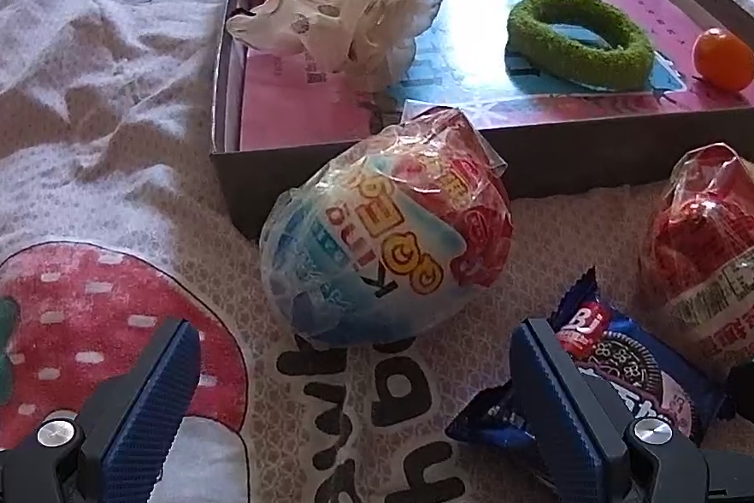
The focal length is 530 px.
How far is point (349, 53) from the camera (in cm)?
21.4
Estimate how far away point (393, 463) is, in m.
0.131
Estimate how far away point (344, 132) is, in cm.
21.7
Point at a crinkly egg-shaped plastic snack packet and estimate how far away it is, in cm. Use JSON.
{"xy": [386, 233], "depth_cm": 12.5}
